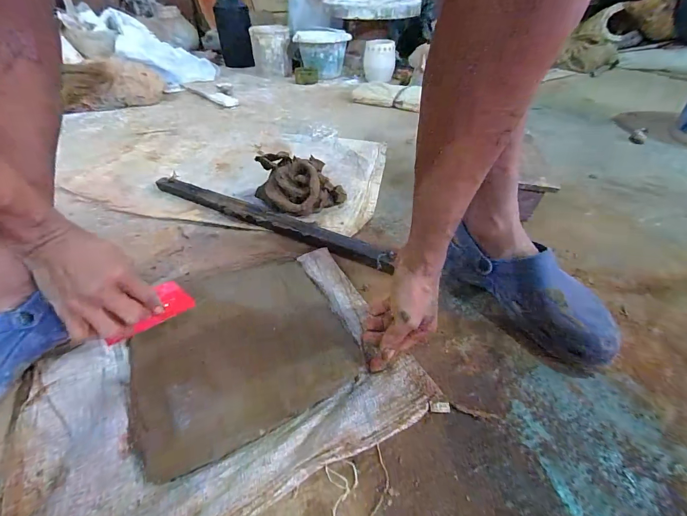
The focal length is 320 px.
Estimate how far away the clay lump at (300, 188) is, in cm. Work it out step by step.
Edges: (255, 194), (346, 194)
Physical span ≈ 18.6 cm
Span in pixels = 346 - 255 = 91 px
Distance = focal length · physical span / span in pixels = 320 · 18.6 / 91 = 65.4 cm
